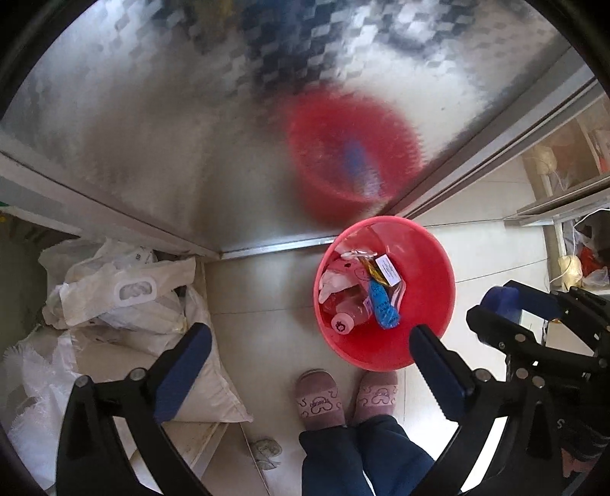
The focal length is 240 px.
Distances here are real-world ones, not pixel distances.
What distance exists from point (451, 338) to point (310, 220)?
49.0 cm

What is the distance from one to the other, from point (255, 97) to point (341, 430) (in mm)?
564

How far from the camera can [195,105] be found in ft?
0.28

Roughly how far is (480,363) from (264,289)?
2.169ft

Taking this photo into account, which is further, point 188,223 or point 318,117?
point 188,223

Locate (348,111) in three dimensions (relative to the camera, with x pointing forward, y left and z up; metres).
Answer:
(0.111, -0.023, 0.081)

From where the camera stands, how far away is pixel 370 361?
1.025 feet

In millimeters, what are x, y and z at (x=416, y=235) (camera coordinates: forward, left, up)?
(309, -156, 30)

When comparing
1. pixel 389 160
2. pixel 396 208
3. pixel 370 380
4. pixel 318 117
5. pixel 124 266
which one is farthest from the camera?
pixel 370 380

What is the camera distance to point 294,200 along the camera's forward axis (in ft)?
0.81

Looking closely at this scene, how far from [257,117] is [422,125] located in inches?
4.18

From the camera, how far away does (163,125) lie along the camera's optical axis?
0.293ft

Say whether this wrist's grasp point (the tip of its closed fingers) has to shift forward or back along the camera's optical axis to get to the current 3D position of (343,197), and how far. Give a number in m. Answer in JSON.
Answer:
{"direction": "forward", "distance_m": 0.131}

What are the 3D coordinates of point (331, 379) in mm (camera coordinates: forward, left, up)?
(478, -55, -283)

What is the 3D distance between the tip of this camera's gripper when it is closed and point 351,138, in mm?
118

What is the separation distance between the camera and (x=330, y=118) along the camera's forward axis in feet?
0.38

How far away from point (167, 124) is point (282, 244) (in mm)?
381

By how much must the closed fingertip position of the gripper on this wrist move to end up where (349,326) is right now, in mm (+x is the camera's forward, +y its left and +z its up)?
(247, -71, -85)

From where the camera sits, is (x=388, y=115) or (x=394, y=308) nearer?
(x=388, y=115)

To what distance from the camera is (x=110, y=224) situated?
0.16 metres

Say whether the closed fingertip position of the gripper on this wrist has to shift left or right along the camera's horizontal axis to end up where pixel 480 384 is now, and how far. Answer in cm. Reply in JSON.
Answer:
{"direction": "right", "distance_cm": 5.6}

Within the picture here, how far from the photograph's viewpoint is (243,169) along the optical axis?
0.530 feet

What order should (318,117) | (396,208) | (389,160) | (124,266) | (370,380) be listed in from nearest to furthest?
1. (318,117)
2. (389,160)
3. (124,266)
4. (396,208)
5. (370,380)

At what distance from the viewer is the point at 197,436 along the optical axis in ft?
0.90

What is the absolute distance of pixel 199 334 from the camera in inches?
3.41

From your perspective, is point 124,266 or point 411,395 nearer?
point 124,266

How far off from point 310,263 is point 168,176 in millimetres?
403
